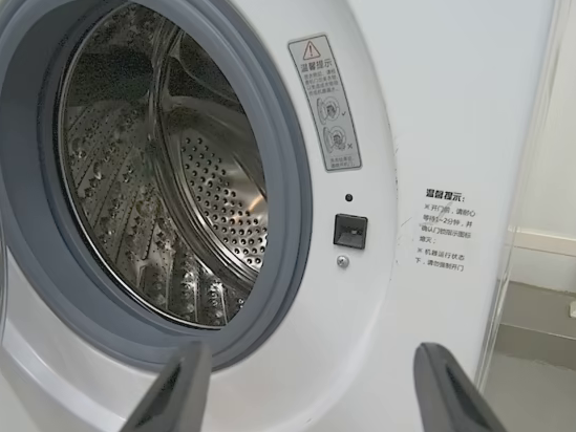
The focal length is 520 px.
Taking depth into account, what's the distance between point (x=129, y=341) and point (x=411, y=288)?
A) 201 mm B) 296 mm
B) 296 mm

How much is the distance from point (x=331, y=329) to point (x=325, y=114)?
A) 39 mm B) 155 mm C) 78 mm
B) 155 mm

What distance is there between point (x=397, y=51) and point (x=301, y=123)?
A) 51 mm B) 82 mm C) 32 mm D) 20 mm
B) 82 mm

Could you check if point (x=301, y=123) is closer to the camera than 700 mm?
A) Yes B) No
A) Yes

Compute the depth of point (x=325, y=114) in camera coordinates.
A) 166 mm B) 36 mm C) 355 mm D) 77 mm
C) 355 mm

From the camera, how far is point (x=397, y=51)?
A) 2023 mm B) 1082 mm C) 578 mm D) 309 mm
D) 309 mm

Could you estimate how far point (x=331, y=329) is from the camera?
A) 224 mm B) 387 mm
B) 387 mm

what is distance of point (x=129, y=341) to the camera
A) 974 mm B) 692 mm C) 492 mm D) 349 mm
C) 492 mm

